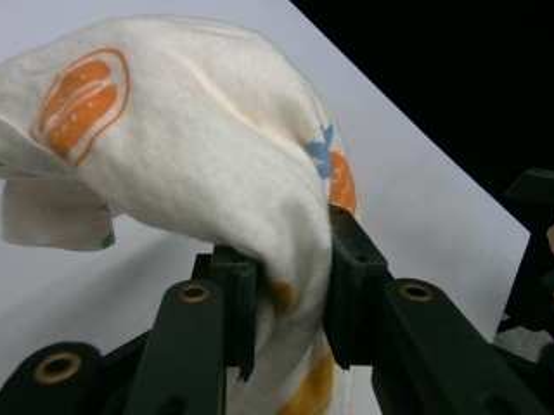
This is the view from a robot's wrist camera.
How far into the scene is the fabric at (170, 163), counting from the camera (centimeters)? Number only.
7.2

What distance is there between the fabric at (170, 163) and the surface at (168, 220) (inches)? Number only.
0.5

